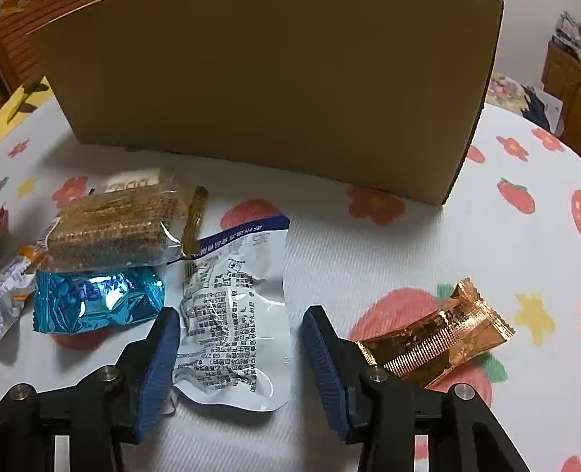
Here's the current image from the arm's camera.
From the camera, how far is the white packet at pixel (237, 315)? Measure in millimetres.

113 millimetres from the camera.

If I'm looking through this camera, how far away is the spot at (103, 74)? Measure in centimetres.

Depth: 15.7 centimetres.

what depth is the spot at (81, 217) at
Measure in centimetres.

The spot at (81, 217) sits about 13.2 centimetres away.

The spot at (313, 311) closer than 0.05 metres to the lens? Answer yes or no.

No.

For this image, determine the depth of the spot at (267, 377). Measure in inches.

4.1 inches or so.

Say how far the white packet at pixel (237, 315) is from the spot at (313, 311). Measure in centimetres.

Looks like 3.0 centimetres.

